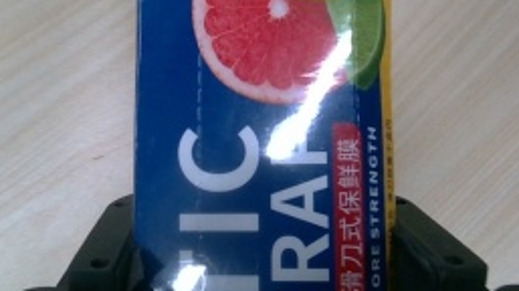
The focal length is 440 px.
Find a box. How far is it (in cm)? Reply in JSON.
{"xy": [263, 188], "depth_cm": 6.7}
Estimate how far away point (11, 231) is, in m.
0.160
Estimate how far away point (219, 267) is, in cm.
6.6
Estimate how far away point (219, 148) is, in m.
0.068
